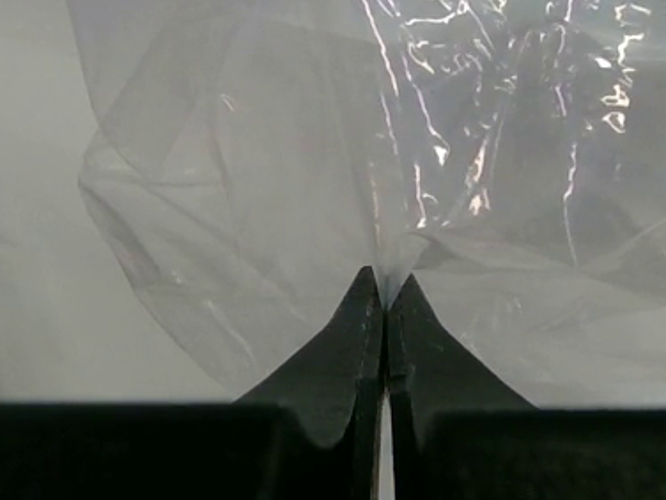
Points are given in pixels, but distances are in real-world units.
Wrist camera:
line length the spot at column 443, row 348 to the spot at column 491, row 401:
2.0 cm
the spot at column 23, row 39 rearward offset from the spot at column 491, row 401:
50.8 cm
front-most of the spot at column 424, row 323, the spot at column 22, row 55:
the spot at column 424, row 323
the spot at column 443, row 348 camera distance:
9.9 cm
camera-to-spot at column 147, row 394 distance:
38.9 cm
